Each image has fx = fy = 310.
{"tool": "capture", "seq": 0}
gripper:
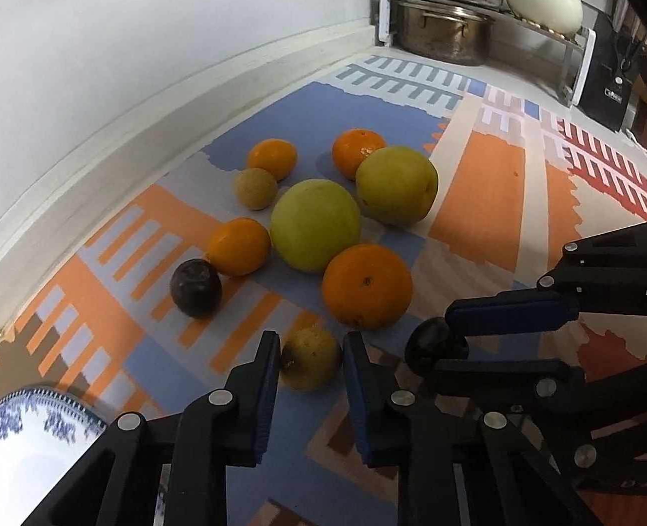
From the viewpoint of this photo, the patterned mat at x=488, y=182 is 221 mm away.
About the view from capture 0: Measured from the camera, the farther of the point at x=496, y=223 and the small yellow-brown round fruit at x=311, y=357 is the point at x=496, y=223.
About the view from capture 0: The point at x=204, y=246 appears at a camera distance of 186 mm.
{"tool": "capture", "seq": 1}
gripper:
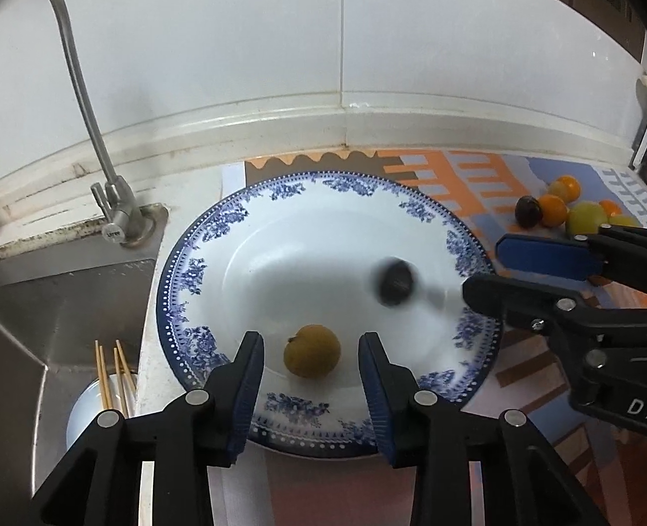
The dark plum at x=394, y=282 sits 193 mm from the camera.
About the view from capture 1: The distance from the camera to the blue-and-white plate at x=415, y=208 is 235 mm.
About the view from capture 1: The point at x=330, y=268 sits 202 mm from the camera.
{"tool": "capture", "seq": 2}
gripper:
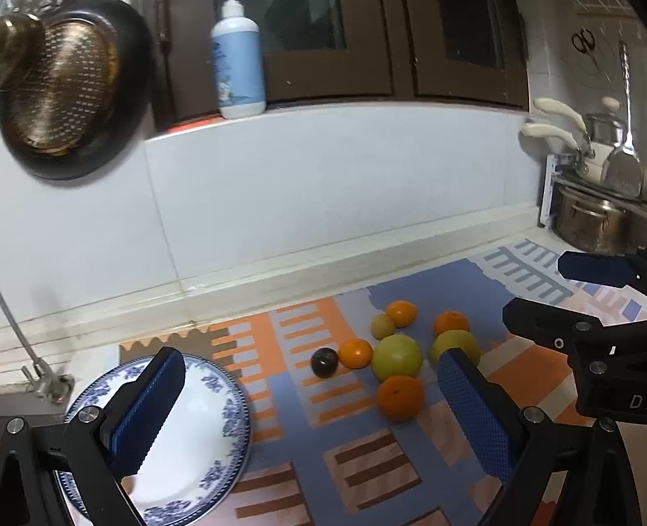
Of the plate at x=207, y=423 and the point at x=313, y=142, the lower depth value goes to the plate at x=207, y=423.
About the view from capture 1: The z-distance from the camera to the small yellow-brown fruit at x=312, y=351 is 137 mm.
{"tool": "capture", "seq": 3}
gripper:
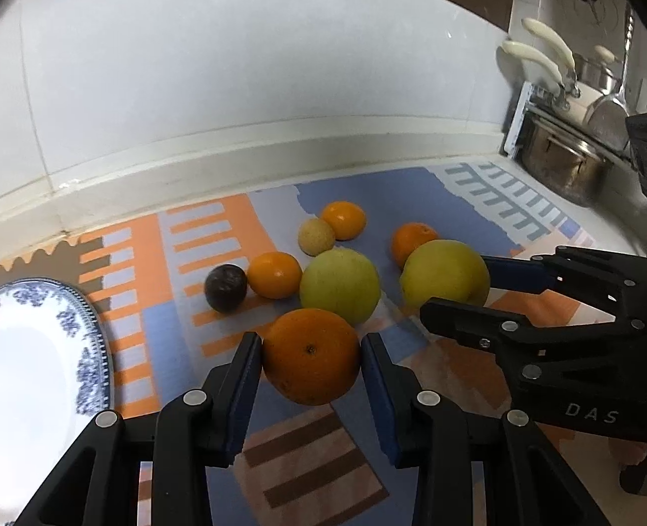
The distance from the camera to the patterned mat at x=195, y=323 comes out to 181 mm.
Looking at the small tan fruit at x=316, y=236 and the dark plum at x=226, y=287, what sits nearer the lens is the dark plum.
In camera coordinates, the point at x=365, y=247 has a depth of 254 mm.
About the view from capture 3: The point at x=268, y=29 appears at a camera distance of 224 mm.
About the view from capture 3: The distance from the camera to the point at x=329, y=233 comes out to 229 mm.
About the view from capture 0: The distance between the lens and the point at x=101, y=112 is 181 mm.
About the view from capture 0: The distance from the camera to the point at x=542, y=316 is 101 mm.
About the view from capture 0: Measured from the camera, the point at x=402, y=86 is 347 mm away.
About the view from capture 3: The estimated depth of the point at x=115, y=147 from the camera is 223 mm.
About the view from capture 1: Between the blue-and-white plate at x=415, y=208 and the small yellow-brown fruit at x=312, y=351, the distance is 150 mm.
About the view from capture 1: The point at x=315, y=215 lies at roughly 235 mm from the camera.
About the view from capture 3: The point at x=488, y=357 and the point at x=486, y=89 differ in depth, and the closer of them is the point at x=488, y=357.
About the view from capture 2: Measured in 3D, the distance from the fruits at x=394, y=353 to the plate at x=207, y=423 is 186 mm.
